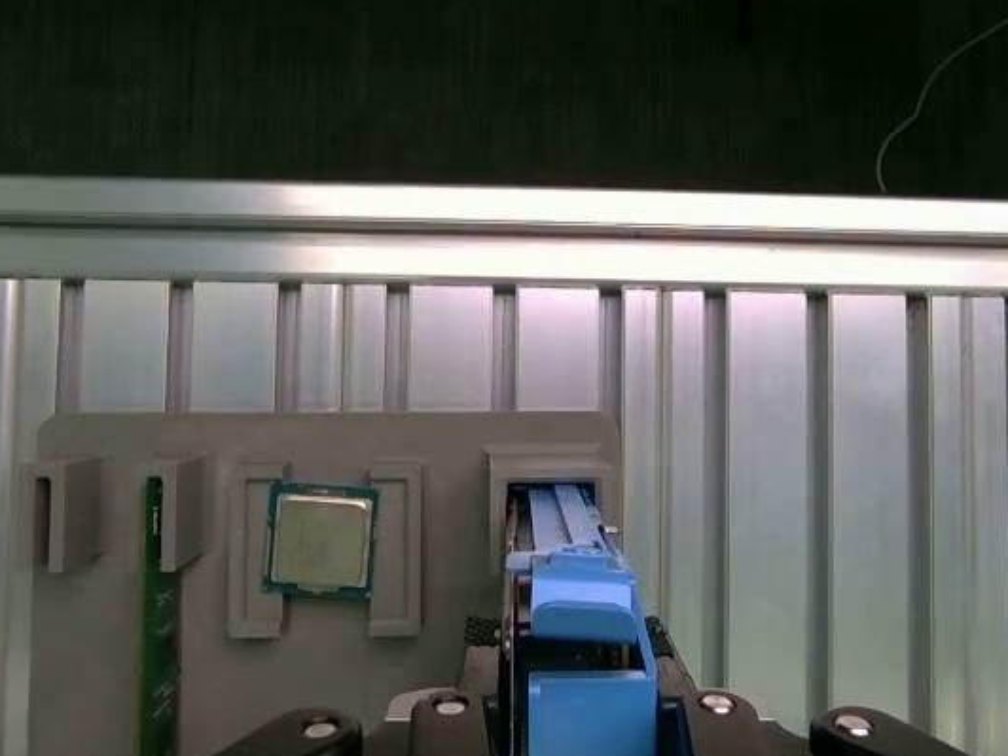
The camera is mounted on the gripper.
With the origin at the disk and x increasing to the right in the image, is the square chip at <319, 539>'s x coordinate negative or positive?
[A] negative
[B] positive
A

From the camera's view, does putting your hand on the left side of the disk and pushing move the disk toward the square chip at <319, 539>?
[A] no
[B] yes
A

